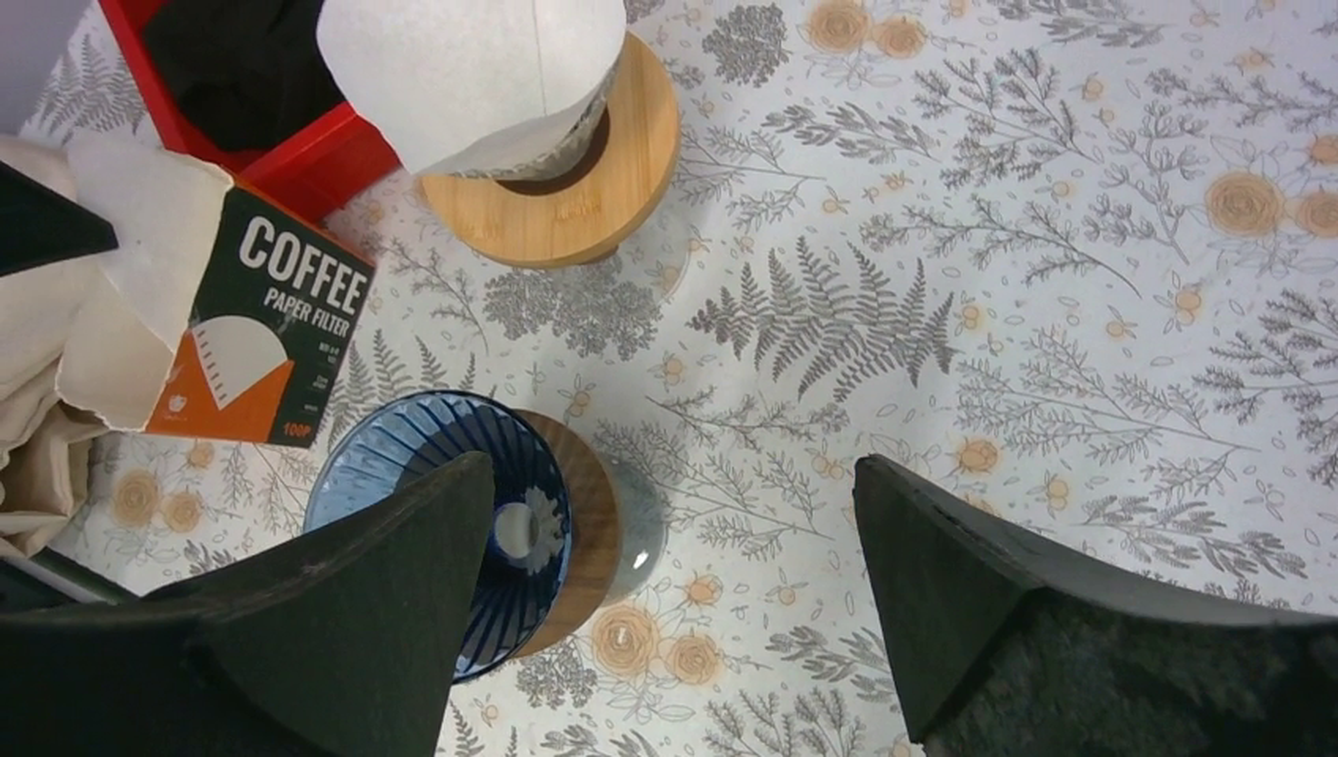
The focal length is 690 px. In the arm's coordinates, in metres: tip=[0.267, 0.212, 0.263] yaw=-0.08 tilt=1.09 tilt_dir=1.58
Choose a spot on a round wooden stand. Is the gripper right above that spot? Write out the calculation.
Round wooden stand: at (541, 224)
Going straight down, the gripper lands at: (753, 508)
Offset right in the image ≈ -0.077 m
Offset up in the image ≈ 0.115 m
Image right, in the arm's axes = (cos(yaw), sin(yaw)) = (cos(-0.08), sin(-0.08)) = (0.997, -0.080)
Image up, in the arm's axes = (-sin(yaw), cos(yaw)) = (0.080, 0.997)
Move = offset right × image right + offset up × image up = -0.077 × (0.997, -0.080) + 0.115 × (0.080, 0.997) = (-0.068, 0.121) m
Target = tip + move = (0.267, 0.212) + (-0.068, 0.121) = (0.199, 0.333) m
Distance to move = √((-0.068)² + 0.121²) = 0.139 m
Lined up (within 0.02 m)? 0.139 ≥ 0.02, so no
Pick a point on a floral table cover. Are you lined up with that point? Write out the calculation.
Floral table cover: at (977, 264)
Going straight down, the gripper lands at: (753, 508)
Offset right in the image ≈ 0.136 m
Offset up in the image ≈ 0.140 m
Image right, in the arm's axes = (cos(yaw), sin(yaw)) = (cos(-0.08), sin(-0.08)) = (0.997, -0.080)
Image up, in the arm's axes = (-sin(yaw), cos(yaw)) = (0.080, 0.997)
Move = offset right × image right + offset up × image up = 0.136 × (0.997, -0.080) + 0.140 × (0.080, 0.997) = (0.147, 0.129) m
Target = tip + move = (0.267, 0.212) + (0.147, 0.129) = (0.414, 0.341) m
Distance to move = √(0.147² + 0.129²) = 0.196 m
Lined up (within 0.02 m)? 0.196 ≥ 0.02, so no
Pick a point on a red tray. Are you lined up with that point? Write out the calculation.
Red tray: at (336, 156)
Going straight down, the gripper lands at: (753, 508)
Offset right in the image ≈ -0.251 m
Offset up in the image ≈ 0.217 m
Image right, in the arm's axes = (cos(yaw), sin(yaw)) = (cos(-0.08), sin(-0.08)) = (0.997, -0.080)
Image up, in the arm's axes = (-sin(yaw), cos(yaw)) = (0.080, 0.997)
Move = offset right × image right + offset up × image up = -0.251 × (0.997, -0.080) + 0.217 × (0.080, 0.997) = (-0.233, 0.236) m
Target = tip + move = (0.267, 0.212) + (-0.233, 0.236) = (0.034, 0.448) m
Distance to move = √((-0.233)² + 0.236²) = 0.332 m
Lined up (within 0.02 m)? 0.332 ≥ 0.02, so no
